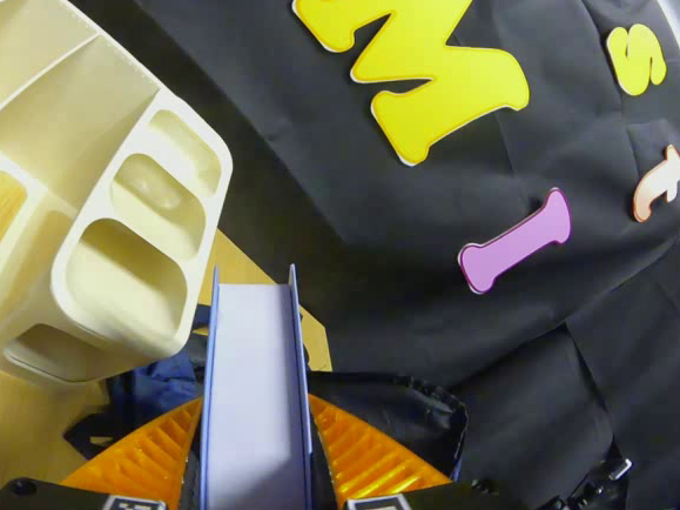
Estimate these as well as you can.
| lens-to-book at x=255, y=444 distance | 10.1 centimetres |
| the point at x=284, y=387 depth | 12.3 centimetres |
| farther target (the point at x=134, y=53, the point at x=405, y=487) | The point at x=134, y=53 |
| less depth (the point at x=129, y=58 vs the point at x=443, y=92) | The point at x=129, y=58 |
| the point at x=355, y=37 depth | 45.0 centimetres |
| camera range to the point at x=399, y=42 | 46.3 centimetres |
